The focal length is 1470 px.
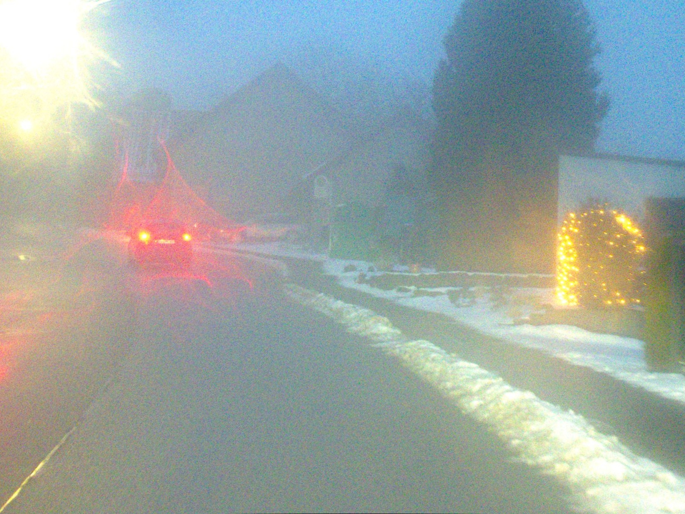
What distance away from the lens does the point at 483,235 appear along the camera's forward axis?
3941cm

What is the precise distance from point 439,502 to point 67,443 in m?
3.34

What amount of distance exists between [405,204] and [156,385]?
3894 cm

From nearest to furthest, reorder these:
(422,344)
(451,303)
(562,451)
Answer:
(562,451), (422,344), (451,303)

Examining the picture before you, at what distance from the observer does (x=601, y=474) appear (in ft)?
29.3

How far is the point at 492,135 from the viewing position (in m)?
39.0

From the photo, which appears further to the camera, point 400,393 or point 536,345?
point 536,345

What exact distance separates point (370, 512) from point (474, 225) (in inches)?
1240

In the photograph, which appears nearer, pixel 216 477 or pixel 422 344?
pixel 216 477

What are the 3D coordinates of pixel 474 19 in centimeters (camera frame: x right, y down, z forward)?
(359, -641, 3992)

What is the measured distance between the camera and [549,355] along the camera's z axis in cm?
1803

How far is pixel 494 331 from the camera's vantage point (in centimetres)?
2213

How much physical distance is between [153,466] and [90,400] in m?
3.43

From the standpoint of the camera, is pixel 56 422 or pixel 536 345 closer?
pixel 56 422

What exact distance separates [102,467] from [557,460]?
298cm

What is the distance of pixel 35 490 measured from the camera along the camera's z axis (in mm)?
8529

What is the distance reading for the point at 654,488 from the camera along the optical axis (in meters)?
8.34

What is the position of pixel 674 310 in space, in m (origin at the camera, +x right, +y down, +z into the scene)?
(3.52, 0.57, 15.52)

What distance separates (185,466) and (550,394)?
511 centimetres

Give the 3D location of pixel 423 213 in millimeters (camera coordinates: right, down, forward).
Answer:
(2925, -1545, 53032)

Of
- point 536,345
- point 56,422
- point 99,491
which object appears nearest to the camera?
point 99,491

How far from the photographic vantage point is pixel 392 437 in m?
11.0

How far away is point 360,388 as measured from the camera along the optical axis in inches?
545
